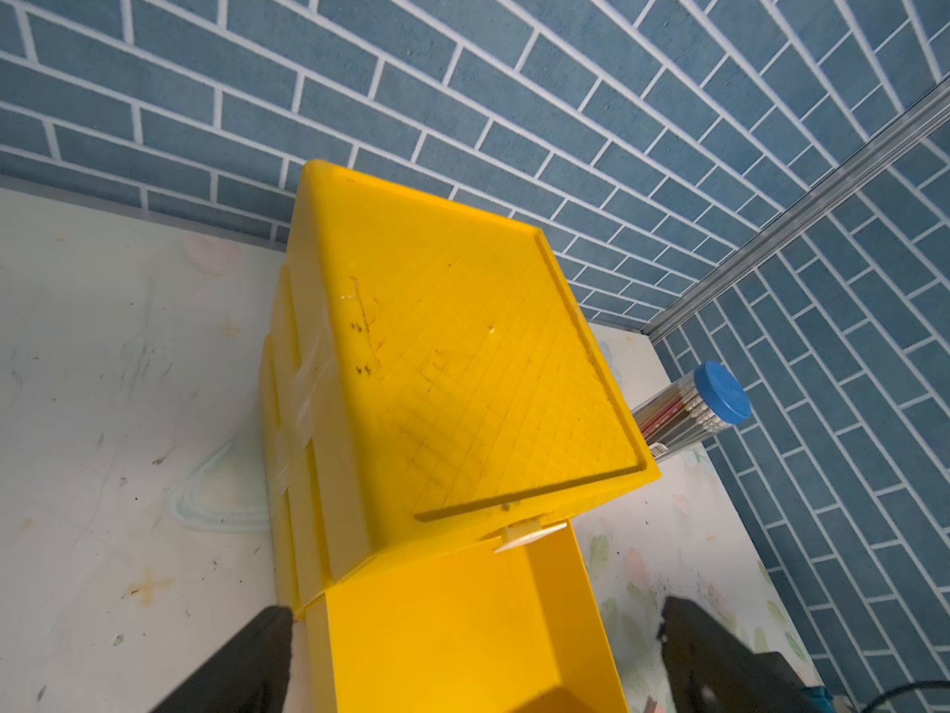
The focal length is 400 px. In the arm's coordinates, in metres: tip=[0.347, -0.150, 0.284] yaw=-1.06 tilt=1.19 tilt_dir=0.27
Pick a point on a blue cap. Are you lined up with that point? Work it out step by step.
Blue cap: at (724, 394)
Spot straight below the gripper: (276, 676)
Offset right in the image ≈ 0.333 m
Offset up in the image ≈ 0.222 m
Image right, in the arm's axes = (cos(yaw), sin(yaw)) = (cos(-1.06), sin(-1.06)) = (0.489, -0.872)
Image up, in the arm's axes = (-sin(yaw), cos(yaw)) = (0.872, 0.489)
Move = offset right · image right + offset up · image up = 0.333 · (0.489, -0.872) + 0.222 · (0.872, 0.489) = (0.356, -0.182) m
Goal = tip + move = (0.347, -0.150) + (0.356, -0.182) = (0.703, -0.332) m
Distance to move = √(0.356² + (-0.182)²) = 0.400 m
Lined up (within 0.02 m)? 0.400 ≥ 0.02, so no
